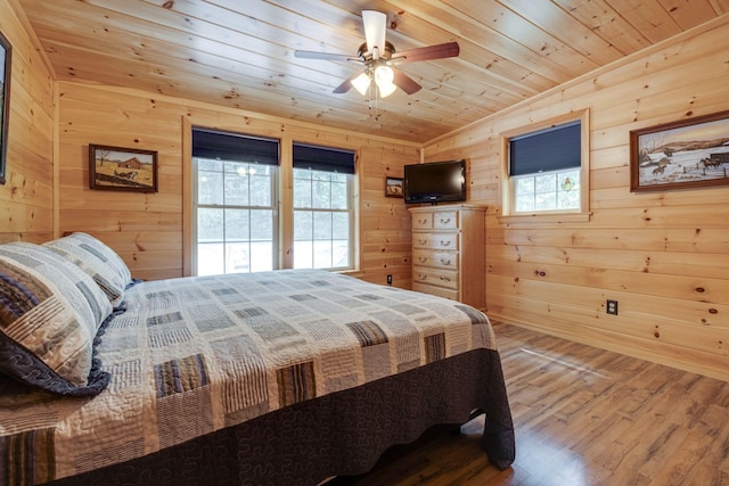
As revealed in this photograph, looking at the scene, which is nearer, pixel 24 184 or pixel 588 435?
pixel 588 435

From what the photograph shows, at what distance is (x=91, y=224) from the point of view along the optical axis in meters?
2.72

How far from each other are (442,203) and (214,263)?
2.78 meters

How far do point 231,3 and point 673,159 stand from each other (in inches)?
125

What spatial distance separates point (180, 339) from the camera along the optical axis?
1.07m

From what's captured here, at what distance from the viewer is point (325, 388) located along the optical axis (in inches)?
39.7

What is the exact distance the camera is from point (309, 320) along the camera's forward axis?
1278 mm

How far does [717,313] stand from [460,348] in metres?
2.21

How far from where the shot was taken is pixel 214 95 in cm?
297

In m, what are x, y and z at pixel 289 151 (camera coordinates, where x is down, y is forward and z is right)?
(-1.01, 3.59, -0.83)

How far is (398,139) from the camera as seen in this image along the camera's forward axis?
4367mm

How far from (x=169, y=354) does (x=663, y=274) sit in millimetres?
3214

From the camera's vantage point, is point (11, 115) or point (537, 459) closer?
point (537, 459)

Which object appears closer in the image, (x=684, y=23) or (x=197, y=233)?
(x=684, y=23)

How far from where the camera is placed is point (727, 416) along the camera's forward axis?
1750 millimetres

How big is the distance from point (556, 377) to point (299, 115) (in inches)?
131

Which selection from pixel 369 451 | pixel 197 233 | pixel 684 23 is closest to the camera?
pixel 369 451

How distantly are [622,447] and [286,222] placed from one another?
3168 mm

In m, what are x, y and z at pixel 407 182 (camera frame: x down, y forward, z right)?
(-0.79, 4.25, 0.56)

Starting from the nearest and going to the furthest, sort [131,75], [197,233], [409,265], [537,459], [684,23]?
[537,459] → [684,23] → [131,75] → [197,233] → [409,265]

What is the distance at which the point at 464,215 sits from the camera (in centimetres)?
353

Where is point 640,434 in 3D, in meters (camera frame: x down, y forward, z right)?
(0.95, 1.61, 1.37)

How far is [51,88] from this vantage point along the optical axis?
253cm
